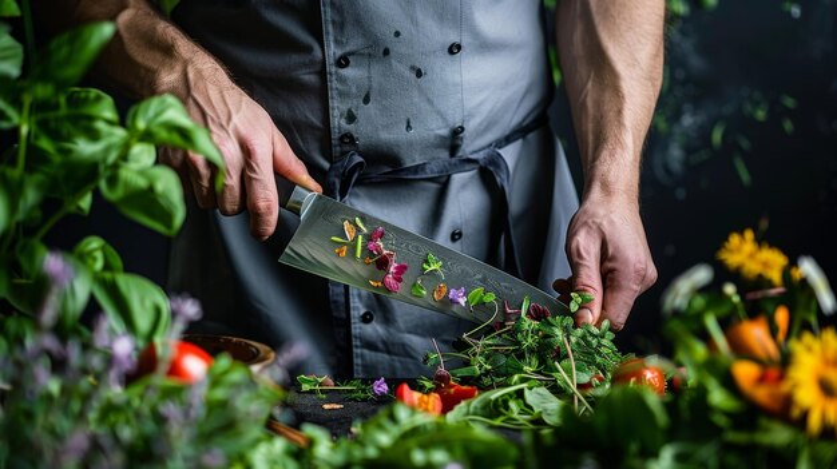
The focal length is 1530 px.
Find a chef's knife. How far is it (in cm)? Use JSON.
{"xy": [408, 249], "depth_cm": 131.9}
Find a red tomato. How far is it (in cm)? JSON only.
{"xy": [179, 364], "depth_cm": 94.7}
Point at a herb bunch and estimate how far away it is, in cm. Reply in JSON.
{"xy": [536, 354], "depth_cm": 119.9}
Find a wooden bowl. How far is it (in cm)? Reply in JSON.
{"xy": [235, 349], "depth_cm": 106.2}
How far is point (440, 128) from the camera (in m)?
1.485
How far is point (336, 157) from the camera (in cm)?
146.1
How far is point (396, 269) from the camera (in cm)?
132.0
